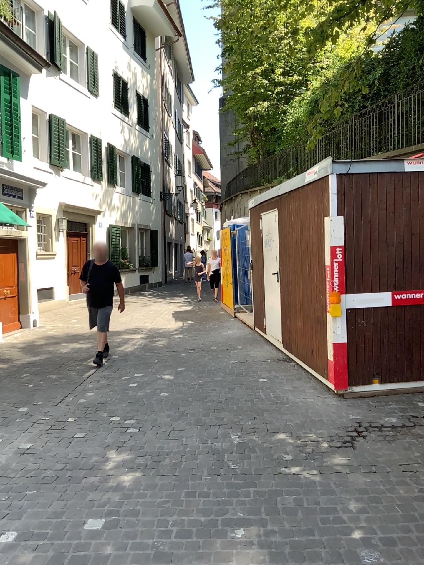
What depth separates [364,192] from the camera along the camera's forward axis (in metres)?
4.86

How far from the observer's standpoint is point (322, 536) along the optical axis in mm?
2590

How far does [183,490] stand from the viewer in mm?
3143

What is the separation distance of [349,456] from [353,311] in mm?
1737

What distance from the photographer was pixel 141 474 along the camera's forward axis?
3383 mm

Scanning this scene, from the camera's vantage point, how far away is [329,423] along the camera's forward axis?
13.8ft

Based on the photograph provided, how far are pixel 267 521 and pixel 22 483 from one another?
177 cm

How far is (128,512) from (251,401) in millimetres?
2180

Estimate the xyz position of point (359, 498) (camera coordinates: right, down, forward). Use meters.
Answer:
(0.92, 1.36, 2.94)

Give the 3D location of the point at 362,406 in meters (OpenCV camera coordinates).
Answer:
(1.46, 1.22, 4.60)

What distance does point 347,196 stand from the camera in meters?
4.88

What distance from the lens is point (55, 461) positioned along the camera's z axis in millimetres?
3656

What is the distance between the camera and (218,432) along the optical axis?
4105 mm

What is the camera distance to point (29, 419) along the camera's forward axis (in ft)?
15.0

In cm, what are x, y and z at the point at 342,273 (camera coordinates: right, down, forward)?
(133, -7, 485)
